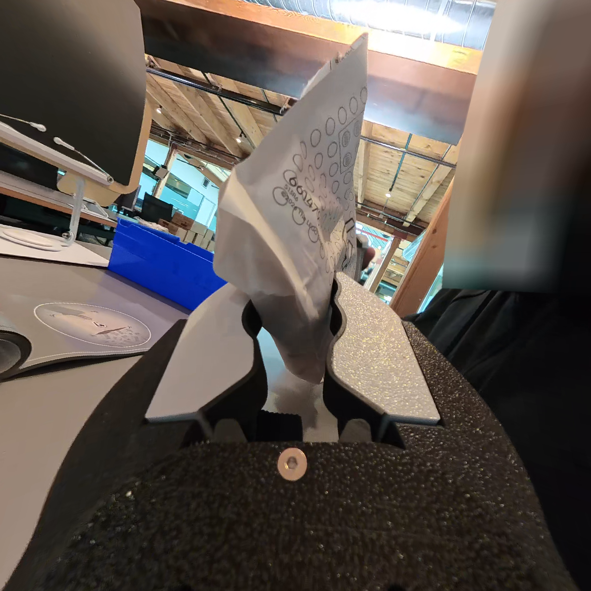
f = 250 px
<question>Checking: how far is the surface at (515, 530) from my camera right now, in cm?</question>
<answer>Roughly 4.4 cm.</answer>
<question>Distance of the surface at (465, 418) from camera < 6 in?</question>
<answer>Yes.</answer>
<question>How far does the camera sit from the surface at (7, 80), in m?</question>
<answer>Roughly 0.373 m.</answer>
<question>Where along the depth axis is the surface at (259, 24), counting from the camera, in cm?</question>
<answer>Roughly 224.4 cm.</answer>
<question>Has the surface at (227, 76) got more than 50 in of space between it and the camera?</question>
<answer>Yes.</answer>
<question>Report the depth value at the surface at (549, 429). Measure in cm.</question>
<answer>Roughly 17.4 cm.</answer>
